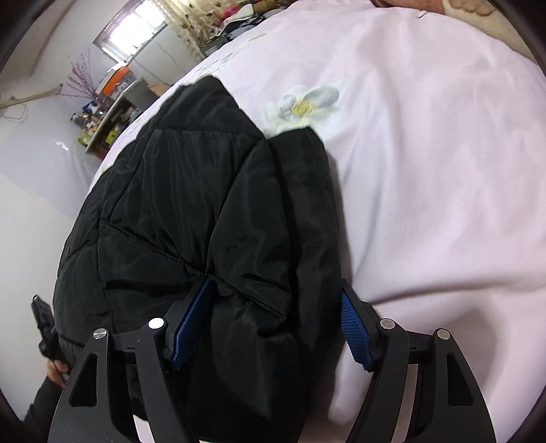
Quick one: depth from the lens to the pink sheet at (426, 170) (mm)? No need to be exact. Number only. 97
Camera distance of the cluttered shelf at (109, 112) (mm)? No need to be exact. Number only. 1111
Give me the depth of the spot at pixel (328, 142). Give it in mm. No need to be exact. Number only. 151
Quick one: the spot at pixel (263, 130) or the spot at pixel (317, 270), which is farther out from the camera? spot at pixel (263, 130)
